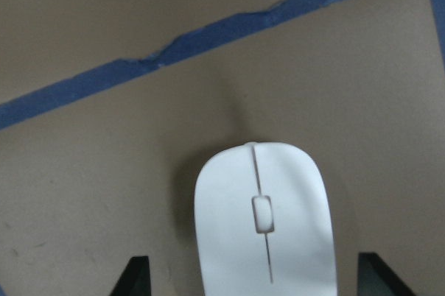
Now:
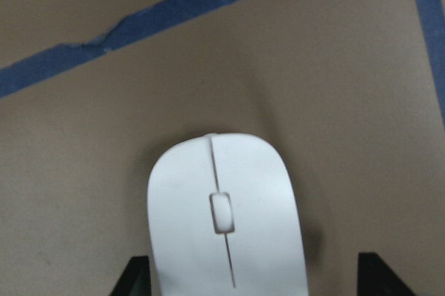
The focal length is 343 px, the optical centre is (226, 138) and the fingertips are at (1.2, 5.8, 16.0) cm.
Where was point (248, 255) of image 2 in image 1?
[285, 253]
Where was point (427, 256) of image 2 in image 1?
[439, 258]
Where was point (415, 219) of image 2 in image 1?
[430, 223]
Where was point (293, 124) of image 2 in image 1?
[325, 135]
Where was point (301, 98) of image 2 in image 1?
[333, 111]
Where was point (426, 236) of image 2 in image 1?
[439, 239]
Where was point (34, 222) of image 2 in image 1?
[83, 222]
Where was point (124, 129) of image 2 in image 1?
[172, 136]
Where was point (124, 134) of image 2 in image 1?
[171, 141]
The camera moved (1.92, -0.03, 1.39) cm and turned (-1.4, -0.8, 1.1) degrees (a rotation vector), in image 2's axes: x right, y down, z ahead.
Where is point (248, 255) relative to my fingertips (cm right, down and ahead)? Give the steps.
Same point in image 1: (285, 253)
Lens distortion: small
Without the rotation = (285, 253) rotated by (1.4, 0.8, -1.1) degrees = (292, 243)
Shift in x = 292 - 248 = 44 px
Pixels from centre = 292 - 226 = 66 px
Depth = (focal length * move right - pixels from centre * move ahead) / shift = (343 * 1.92 - 66 * 1.39) / 44 = (658.56 - 91.74) / 44 = 566.82 / 44 = 12.9 cm
Right of the camera = (x - centre x) * depth / focal length = (248 - 226) * 12.9 / 343 = 0.8 cm
Down from the camera = (y - centre y) * depth / focal length = (255 - 138) * 12.9 / 343 = 4.4 cm
From the fingertips = (right, down, depth) - fingertips = (0.8, 4.4, 12.9) - (1.2, 5.8, 16.0) = (-0.4, -1.4, -3.1) cm
Between the fingers? maybe
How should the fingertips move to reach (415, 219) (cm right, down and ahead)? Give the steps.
Same point in image 1: (430, 223)
Lens distortion: small
Without the rotation = (430, 223) rotated by (1.4, 0.8, -1.1) degrees = (437, 211)
Shift in x = 437 - 415 = 22 px
Pixels from centre = 437 - 226 = 211 px
Depth = (focal length * move right - pixels from centre * move ahead) / shift = (343 * 1.92 - 211 * 1.39) / 22 = (658.56 - 293.29) / 22 = 365.27 / 22 = 16.6 cm
Right of the camera = (x - centre x) * depth / focal length = (415 - 226) * 16.6 / 343 = 9.1 cm
Down from the camera = (y - centre y) * depth / focal length = (219 - 138) * 16.6 / 343 = 3.9 cm
From the fingertips = (right, down, depth) - fingertips = (9.1, 3.9, 16.6) - (1.2, 5.8, 16.0) = (7.9, -1.9, 0.6) cm
Between the fingers? no
